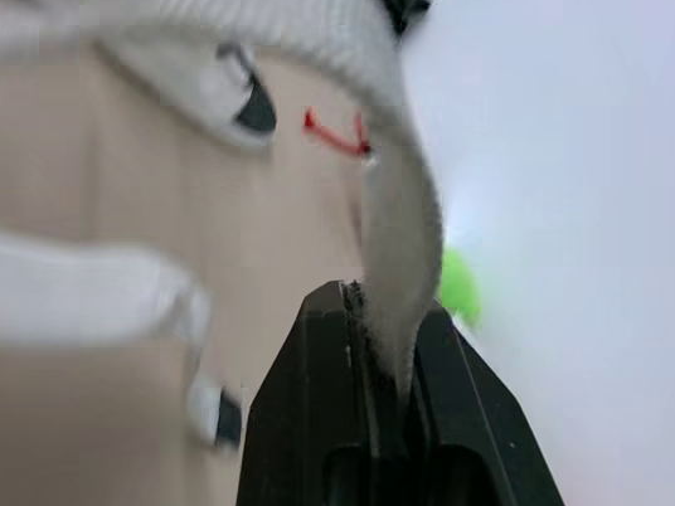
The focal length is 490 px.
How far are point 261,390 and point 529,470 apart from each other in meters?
0.034

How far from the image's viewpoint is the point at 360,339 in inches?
2.67

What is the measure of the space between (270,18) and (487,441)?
5.4 cm

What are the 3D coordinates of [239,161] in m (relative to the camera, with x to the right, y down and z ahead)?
(-0.071, -0.066, 0.356)

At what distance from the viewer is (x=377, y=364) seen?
0.065m

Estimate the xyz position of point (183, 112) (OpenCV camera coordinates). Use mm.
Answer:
(-101, -91, 316)

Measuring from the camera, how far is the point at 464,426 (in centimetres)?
5.9

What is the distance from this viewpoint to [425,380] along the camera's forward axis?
6.3 cm

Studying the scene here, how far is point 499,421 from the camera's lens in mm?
60

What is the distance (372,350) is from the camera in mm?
66

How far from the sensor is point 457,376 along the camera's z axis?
6.4 centimetres

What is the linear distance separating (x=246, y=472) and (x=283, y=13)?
5.3cm

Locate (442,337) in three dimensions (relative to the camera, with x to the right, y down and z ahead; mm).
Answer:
(15, 12, 70)

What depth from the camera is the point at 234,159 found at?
0.353 metres

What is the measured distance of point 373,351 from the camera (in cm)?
6.6
